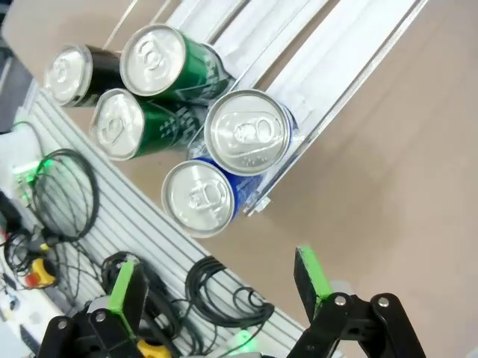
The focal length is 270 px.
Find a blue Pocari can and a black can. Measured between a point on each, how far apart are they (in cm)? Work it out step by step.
Blue Pocari can: pixel (203, 195), depth ≈ 17.3 cm
Black can: pixel (84, 71), depth ≈ 17.3 cm
Difference across the image ≈ 13.5 cm
Depth difference = 17.3 − 17.3 = 0.0 cm
Total distance = √(difference across the image² + depth difference²) = √(13.5² + 0.0²) = 13.5 cm
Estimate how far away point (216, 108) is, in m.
0.16
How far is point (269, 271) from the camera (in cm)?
33.0
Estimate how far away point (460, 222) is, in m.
0.26
